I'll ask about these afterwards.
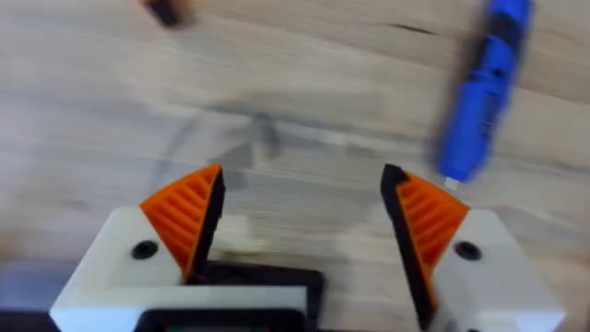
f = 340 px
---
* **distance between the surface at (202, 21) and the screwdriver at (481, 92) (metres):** 0.285
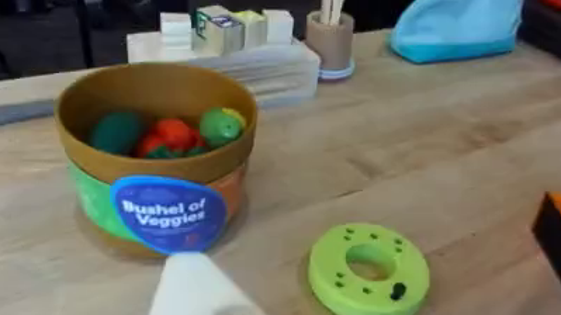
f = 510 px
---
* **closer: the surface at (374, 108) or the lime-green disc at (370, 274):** lime-green disc at (370, 274)
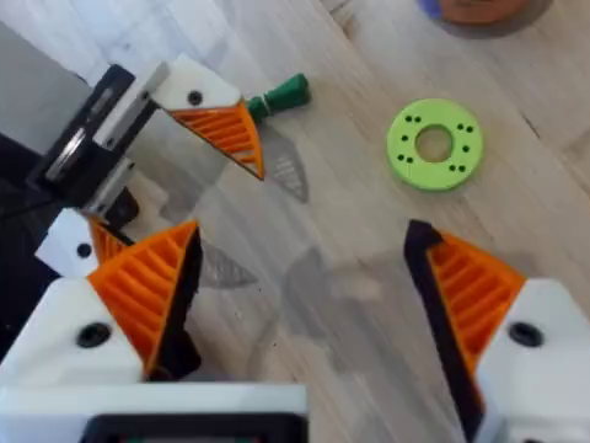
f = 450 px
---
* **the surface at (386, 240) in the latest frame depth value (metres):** 0.450
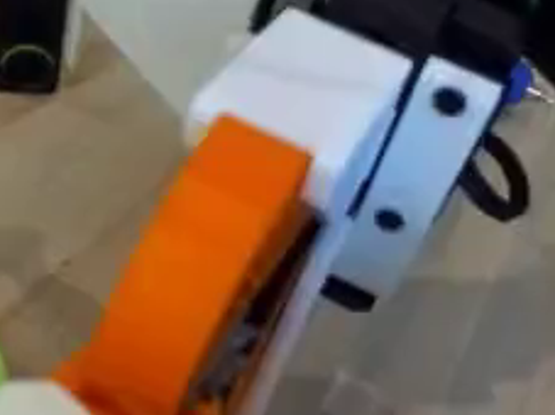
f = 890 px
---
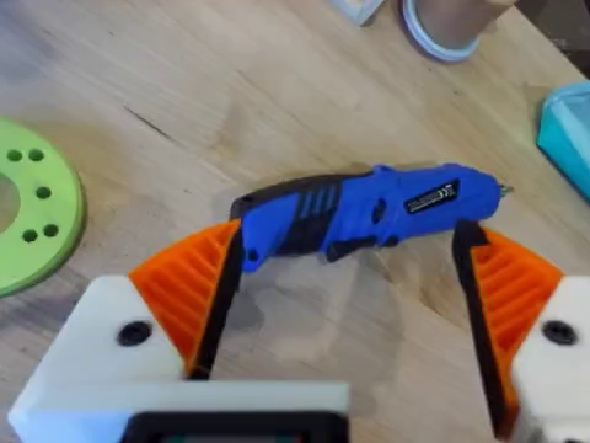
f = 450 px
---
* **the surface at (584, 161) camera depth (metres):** 0.378
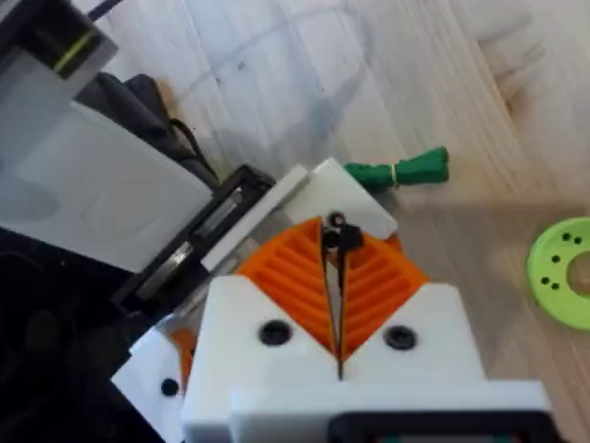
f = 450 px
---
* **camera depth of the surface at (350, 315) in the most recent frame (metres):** 0.154
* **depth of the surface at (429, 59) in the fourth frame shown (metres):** 0.205
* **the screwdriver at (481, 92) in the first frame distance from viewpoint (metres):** 0.346
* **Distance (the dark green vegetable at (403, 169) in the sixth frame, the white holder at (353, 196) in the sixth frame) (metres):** 0.148
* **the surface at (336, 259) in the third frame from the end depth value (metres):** 0.227
